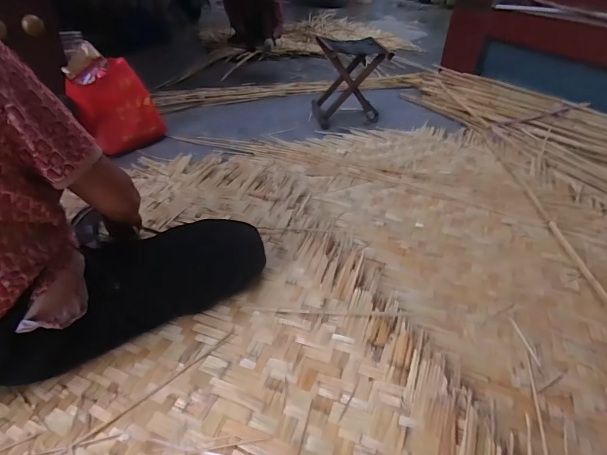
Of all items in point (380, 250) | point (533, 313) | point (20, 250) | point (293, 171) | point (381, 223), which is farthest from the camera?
point (293, 171)

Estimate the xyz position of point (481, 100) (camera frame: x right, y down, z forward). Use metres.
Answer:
(0.872, -0.620, 1.905)

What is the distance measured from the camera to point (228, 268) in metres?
0.877

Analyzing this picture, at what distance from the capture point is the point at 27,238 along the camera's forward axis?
0.579 metres

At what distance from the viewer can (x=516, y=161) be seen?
1.445 metres

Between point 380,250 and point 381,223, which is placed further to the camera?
point 381,223

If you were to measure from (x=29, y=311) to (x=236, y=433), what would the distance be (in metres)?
0.380

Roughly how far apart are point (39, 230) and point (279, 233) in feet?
1.807

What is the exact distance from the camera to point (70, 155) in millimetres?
578

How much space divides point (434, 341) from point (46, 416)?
721 millimetres

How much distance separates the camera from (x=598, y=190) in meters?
1.282

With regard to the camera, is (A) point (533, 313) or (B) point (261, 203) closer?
(A) point (533, 313)

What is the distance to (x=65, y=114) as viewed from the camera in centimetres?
57.5

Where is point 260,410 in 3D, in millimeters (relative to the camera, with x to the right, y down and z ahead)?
(-74, 311, 662)

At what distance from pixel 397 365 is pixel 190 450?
37.6cm

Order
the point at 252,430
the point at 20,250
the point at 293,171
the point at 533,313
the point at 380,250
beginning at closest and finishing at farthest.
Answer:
the point at 20,250 < the point at 252,430 < the point at 533,313 < the point at 380,250 < the point at 293,171

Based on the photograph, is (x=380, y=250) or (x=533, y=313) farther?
(x=380, y=250)

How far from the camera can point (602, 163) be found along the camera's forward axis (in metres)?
1.397

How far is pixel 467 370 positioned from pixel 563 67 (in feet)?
5.645

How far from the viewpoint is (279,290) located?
88.0 centimetres

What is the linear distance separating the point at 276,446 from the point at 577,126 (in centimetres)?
166.8

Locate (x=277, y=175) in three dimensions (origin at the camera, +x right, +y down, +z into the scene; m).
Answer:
(-0.090, -0.175, 1.318)

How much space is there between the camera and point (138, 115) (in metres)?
1.456
